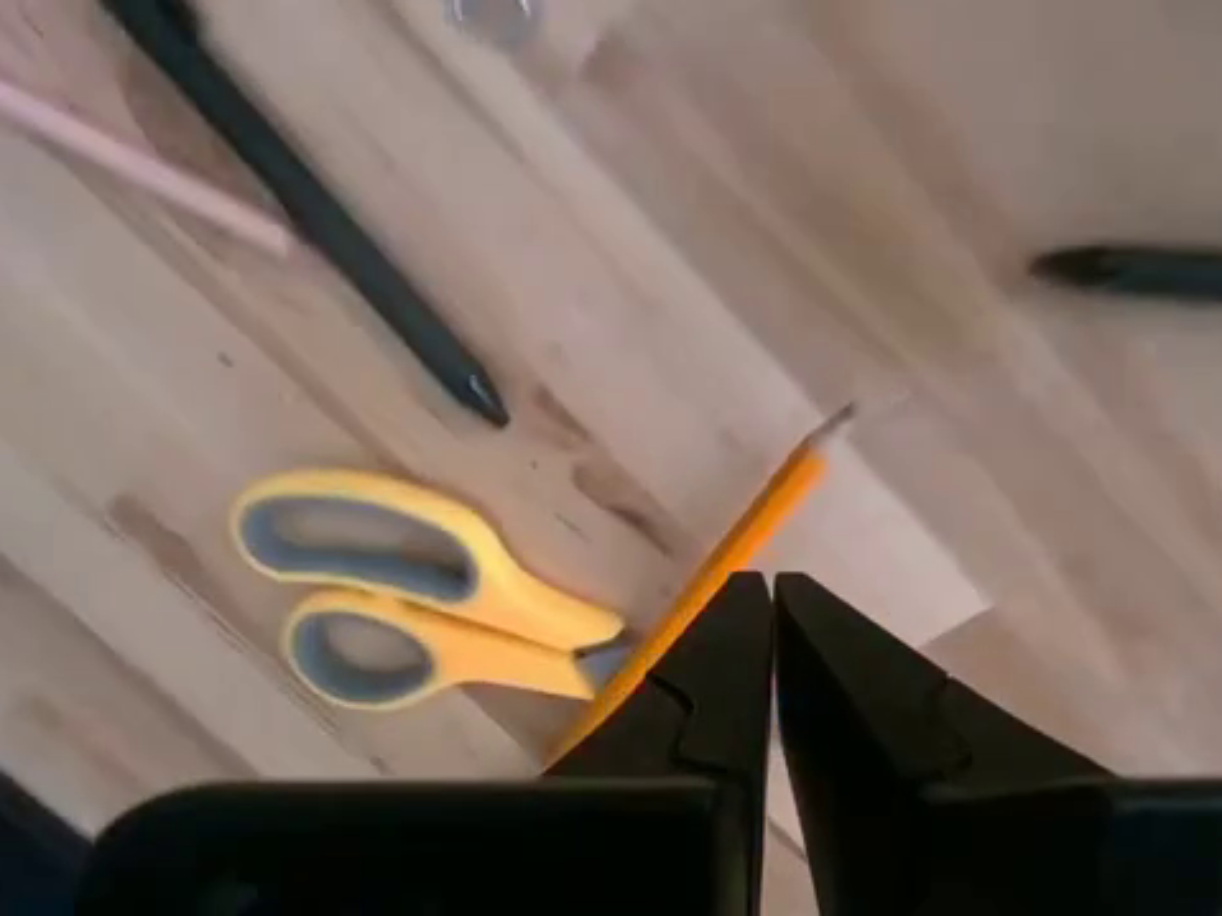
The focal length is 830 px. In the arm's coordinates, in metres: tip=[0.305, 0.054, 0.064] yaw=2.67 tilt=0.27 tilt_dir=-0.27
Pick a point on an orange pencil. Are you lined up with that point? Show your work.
Orange pencil: at (797, 475)
Where the gripper would land: (842, 416)
Gap right in the image ≈ -0.008 m
Gap up in the image ≈ -0.012 m
Image right, in the arm's axes = (cos(yaw), sin(yaw)) = (cos(2.67), sin(2.67)) = (-0.891, 0.454)
Image up, in the arm's axes = (-sin(yaw), cos(yaw)) = (-0.454, -0.891)
Move = gap right × image right + gap up × image up = -0.008 × (-0.891, 0.454) + (-0.012) × (-0.454, -0.891) = (0.013, 0.007) m
Goal = tip + move = (0.305, 0.054) + (0.013, 0.007) = (0.318, 0.061) m
Length of the move = √(0.013² + 0.007²) = 0.015 m
Lined up (within 0.02 m)? 0.015 < 0.02, so yes
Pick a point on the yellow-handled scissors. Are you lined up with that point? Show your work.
Yellow-handled scissors: at (491, 626)
Where the gripper would land: (842, 416)
Gap right in the image ≈ -0.084 m
Gap up in the image ≈ -0.063 m
Image right, in the arm's axes = (cos(yaw), sin(yaw)) = (cos(2.67), sin(2.67)) = (-0.891, 0.454)
Image up, in the arm's axes = (-sin(yaw), cos(yaw)) = (-0.454, -0.891)
Move = gap right × image right + gap up × image up = -0.084 × (-0.891, 0.454) + (-0.063) × (-0.454, -0.891) = (0.103, 0.018) m
Goal = tip + move = (0.305, 0.054) + (0.103, 0.018) = (0.408, 0.072) m
Length of the move = √(0.103² + 0.018²) = 0.105 m
Lined up (within 0.02 m)? 0.105 ≥ 0.02, so no
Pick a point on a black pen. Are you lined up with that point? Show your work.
Black pen: at (315, 213)
Where the gripper would land: (842, 416)
Gap right in the image ≈ -0.112 m
Gap up in the image ≈ 0.039 m
Image right, in the arm's axes = (cos(yaw), sin(yaw)) = (cos(2.67), sin(2.67)) = (-0.891, 0.454)
Image up, in the arm's axes = (-sin(yaw), cos(yaw)) = (-0.454, -0.891)
Move = gap right × image right + gap up × image up = -0.112 × (-0.891, 0.454) + 0.039 × (-0.454, -0.891) = (0.082, -0.086) m
Goal = tip + move = (0.305, 0.054) + (0.082, -0.086) = (0.387, -0.032) m
Length of the move = √(0.082² + (-0.086)²) = 0.119 m
Lined up (within 0.02 m)? 0.119 ≥ 0.02, so no
